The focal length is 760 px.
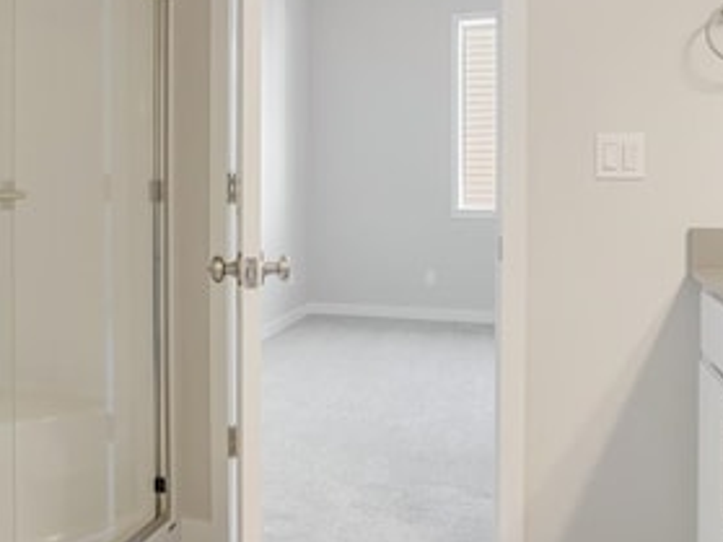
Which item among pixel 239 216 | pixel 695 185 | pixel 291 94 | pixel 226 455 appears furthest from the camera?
pixel 291 94

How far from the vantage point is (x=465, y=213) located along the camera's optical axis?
19.6 ft

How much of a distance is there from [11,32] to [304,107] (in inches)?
164

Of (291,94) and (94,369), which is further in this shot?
(291,94)

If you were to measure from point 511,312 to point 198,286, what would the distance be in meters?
0.93

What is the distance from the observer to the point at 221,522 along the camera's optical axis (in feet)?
7.76

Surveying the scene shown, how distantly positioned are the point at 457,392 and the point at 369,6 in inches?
132

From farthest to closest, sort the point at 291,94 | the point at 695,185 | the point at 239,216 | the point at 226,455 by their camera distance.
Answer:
1. the point at 291,94
2. the point at 226,455
3. the point at 695,185
4. the point at 239,216

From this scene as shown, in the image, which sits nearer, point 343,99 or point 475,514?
point 475,514

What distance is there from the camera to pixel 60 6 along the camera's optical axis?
2018 mm

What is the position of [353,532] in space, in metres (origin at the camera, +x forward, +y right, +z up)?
(2.48, -0.03, -0.80)

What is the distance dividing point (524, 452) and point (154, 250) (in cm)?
119

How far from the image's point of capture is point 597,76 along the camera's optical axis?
1930mm

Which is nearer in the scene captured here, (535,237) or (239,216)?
(239,216)

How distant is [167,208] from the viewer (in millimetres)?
2299

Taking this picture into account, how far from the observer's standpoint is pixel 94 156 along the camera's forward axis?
213cm

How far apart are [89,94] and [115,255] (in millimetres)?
470

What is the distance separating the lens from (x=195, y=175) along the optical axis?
2.28 m

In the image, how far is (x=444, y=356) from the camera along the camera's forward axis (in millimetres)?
4918

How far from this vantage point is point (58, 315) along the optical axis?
6.95 ft

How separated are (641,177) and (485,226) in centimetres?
398

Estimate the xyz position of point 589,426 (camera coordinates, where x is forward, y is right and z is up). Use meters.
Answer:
(2.05, 0.58, -0.39)

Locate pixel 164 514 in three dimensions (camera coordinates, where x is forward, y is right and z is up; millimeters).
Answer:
(2338, -590, -712)
